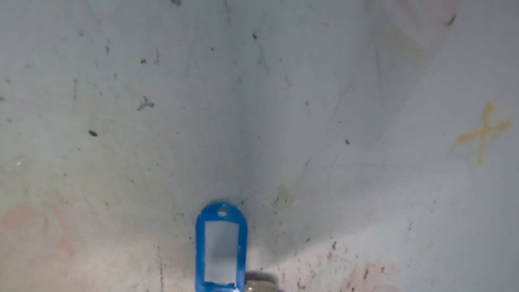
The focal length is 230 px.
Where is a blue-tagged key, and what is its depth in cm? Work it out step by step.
Position in the image: (222, 229)
Edge pixels: (196, 255), (245, 256)
Apparent size = √((245 - 196)² + (256 - 255)²) = 49 px
Actual size ≈ 2.1 cm
Distance = focal length · actual size / apparent size = 230 · 2.1 / 49 = 9.9 cm
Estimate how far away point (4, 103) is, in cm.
7.3
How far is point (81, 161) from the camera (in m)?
0.082
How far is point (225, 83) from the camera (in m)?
0.081
